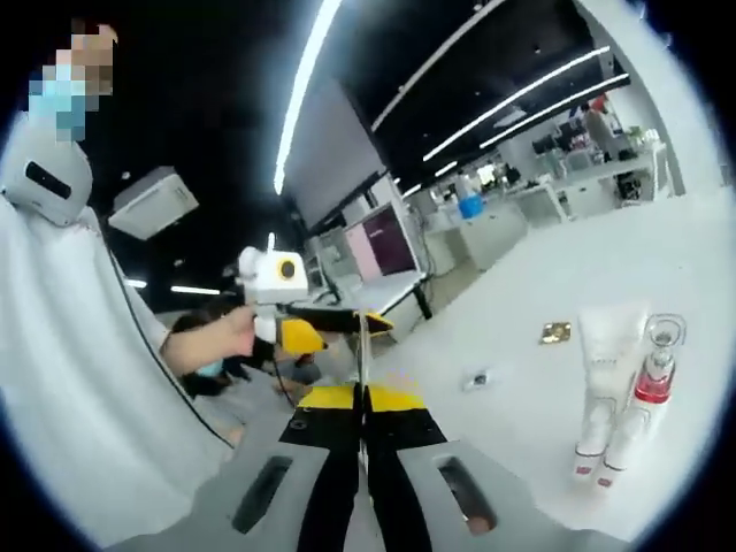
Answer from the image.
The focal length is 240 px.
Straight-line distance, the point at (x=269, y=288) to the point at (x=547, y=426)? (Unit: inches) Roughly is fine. 15 in.
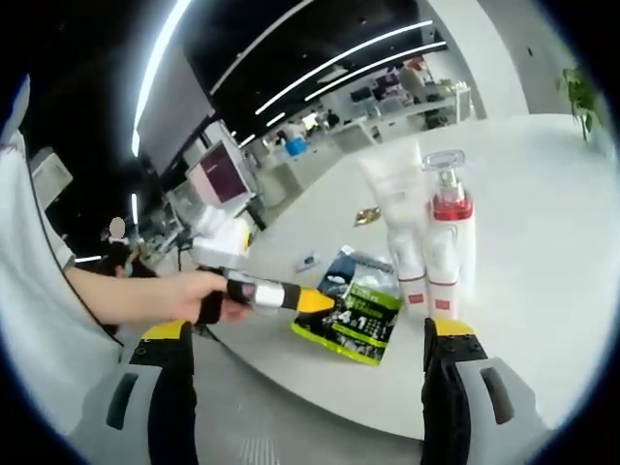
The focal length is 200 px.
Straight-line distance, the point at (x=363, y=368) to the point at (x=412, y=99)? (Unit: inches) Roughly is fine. 166 in.
